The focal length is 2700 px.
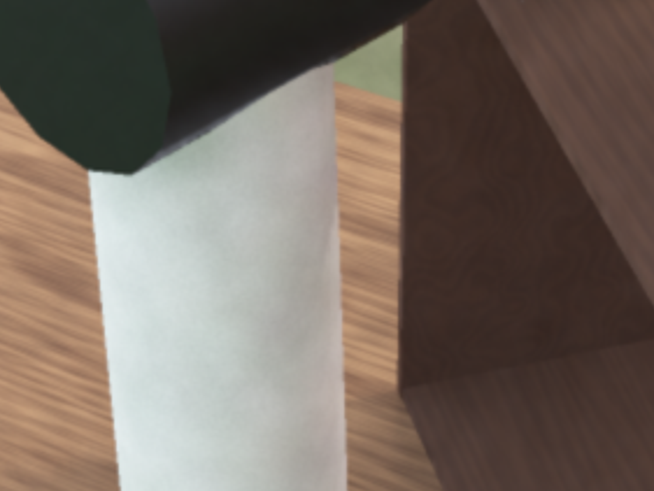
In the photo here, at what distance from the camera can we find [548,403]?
1114mm

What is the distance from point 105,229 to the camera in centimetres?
60.8

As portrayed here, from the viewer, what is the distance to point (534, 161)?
1064mm

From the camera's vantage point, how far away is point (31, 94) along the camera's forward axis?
0.58m

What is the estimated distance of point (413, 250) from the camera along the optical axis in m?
1.07

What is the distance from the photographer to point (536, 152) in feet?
3.48
